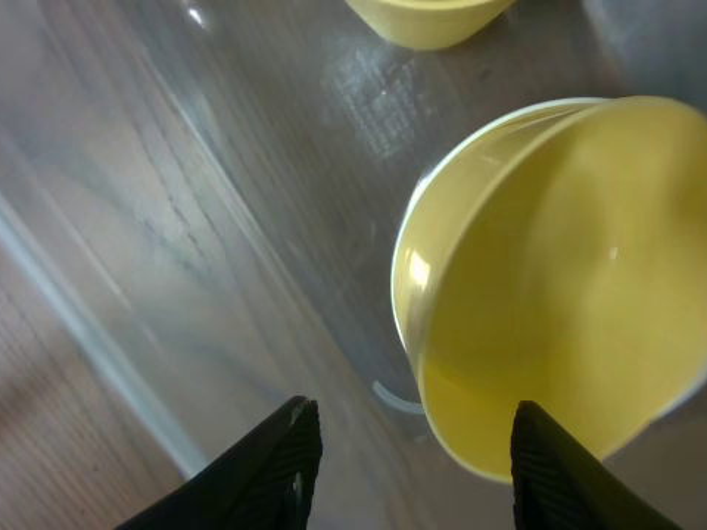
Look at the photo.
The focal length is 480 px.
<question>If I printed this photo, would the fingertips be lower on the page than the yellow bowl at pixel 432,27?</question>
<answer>yes</answer>
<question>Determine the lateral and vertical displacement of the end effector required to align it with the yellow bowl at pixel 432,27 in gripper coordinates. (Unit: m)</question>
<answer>0.008 right and 0.077 up</answer>
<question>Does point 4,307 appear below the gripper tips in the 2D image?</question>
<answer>no</answer>
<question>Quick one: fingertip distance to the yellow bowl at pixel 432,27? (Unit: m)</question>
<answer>0.149</answer>
